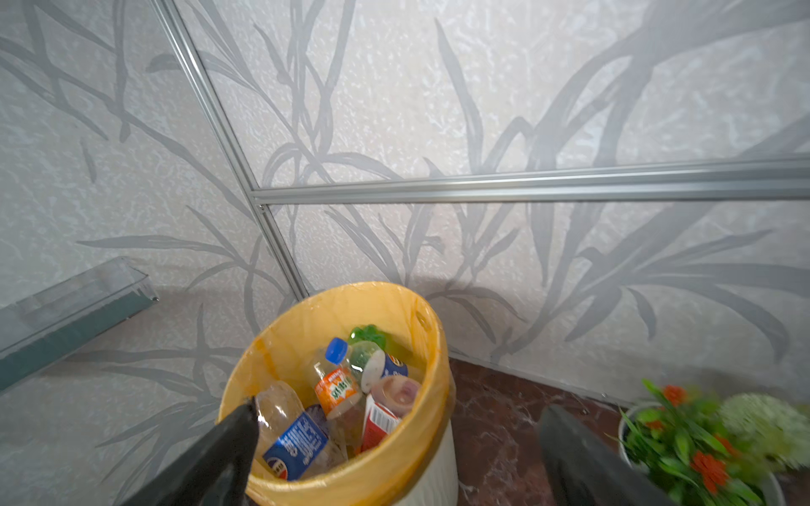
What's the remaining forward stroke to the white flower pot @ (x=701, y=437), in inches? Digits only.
5
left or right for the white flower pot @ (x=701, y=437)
right
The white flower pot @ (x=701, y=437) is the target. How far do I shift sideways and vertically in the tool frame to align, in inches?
12 to the right, 8 down
